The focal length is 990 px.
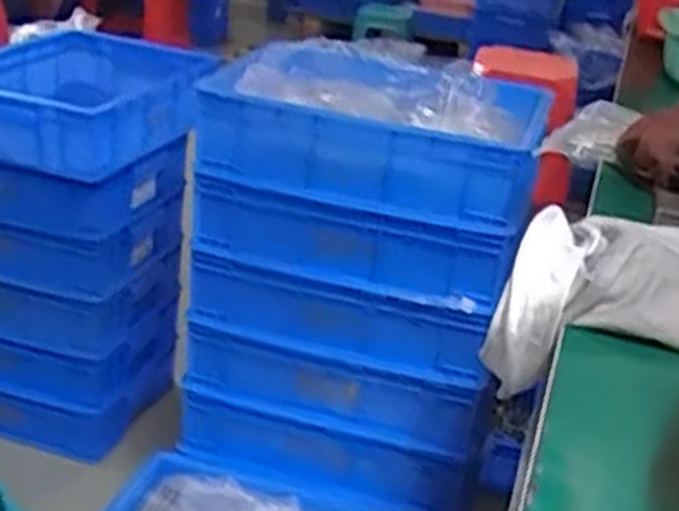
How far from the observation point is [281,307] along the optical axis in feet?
3.92

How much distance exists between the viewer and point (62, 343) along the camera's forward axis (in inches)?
56.09

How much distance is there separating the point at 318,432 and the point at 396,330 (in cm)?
18.9

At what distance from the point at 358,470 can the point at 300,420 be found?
0.320 feet

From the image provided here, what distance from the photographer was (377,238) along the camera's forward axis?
1110 millimetres

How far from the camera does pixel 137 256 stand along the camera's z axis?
1.48m

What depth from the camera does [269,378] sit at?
1.24m

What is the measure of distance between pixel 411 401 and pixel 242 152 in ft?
1.19

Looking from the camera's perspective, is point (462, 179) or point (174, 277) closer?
point (462, 179)

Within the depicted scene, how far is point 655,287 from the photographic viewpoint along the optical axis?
625mm

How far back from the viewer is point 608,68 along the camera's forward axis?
2.65 m

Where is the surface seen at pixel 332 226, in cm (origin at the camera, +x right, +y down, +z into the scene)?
(-0.8, -3.3, 111.5)

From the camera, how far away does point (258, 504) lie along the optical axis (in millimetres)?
1219

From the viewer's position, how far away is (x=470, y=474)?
1.21 metres

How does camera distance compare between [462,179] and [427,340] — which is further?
[427,340]

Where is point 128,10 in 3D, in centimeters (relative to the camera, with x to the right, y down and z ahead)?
(-60.0, -69.6, 284.2)

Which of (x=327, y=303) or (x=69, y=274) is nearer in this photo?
(x=327, y=303)

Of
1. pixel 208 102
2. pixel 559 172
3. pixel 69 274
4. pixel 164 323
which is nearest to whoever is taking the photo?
pixel 559 172

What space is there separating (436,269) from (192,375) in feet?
1.18

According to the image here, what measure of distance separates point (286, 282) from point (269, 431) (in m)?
0.21

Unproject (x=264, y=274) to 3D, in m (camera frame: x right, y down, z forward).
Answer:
(-0.088, 0.023, 1.174)

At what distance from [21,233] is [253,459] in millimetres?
456

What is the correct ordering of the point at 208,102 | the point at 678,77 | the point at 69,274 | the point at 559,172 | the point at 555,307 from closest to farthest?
the point at 555,307
the point at 559,172
the point at 208,102
the point at 678,77
the point at 69,274
